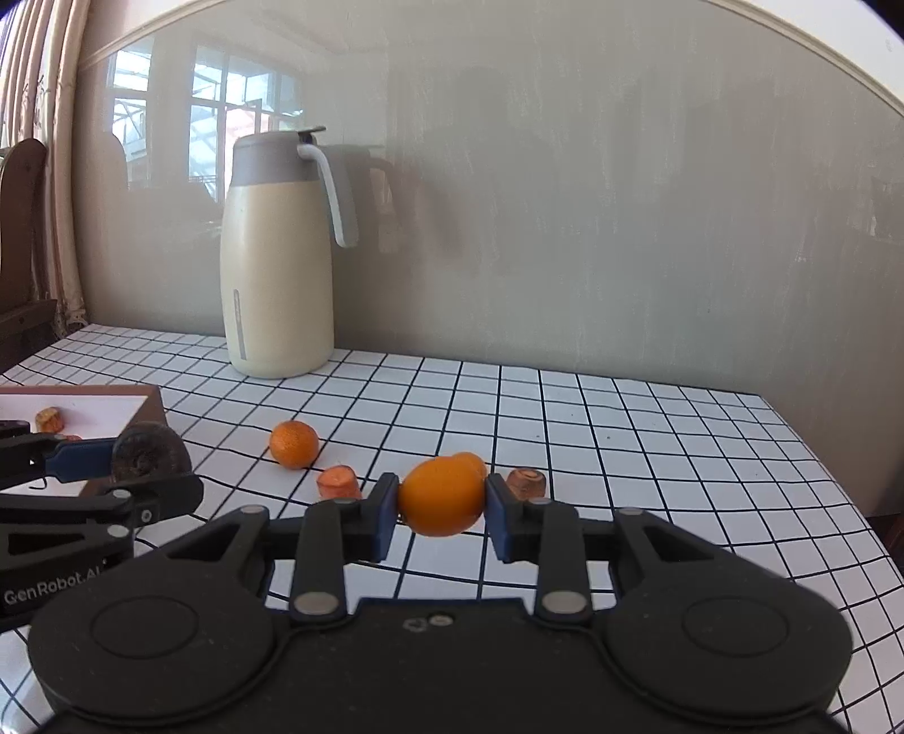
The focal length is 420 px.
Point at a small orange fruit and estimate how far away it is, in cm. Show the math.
Location: (293, 442)
Endpoints: (294, 420), (294, 468)
Span in the image = 468 - 420 = 48 px
Real span ~ 3.7 cm
Depth = focal length * real span / span in the image = 420 * 3.7 / 48 = 32.4 cm
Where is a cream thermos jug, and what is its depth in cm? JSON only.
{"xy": [290, 189], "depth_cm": 37.6}
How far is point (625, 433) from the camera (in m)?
0.38
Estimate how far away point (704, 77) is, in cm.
33.5
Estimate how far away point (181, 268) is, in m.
0.56
